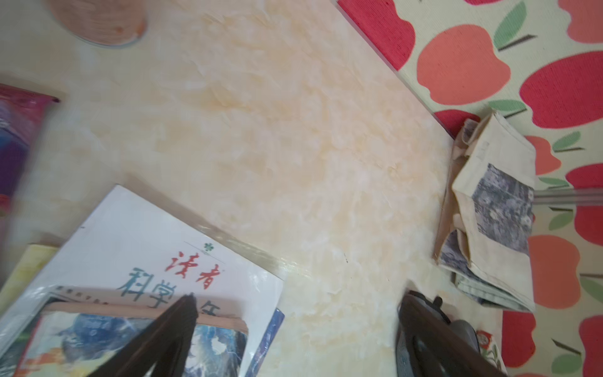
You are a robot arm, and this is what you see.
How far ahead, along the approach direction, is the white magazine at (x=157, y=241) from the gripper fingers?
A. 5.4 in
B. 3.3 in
B

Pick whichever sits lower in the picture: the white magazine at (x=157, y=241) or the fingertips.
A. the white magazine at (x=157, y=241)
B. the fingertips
B

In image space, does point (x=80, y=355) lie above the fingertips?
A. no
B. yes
A

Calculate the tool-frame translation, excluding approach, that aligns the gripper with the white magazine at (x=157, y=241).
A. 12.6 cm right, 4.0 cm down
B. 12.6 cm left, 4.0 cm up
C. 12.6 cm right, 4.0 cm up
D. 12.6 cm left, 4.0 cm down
D

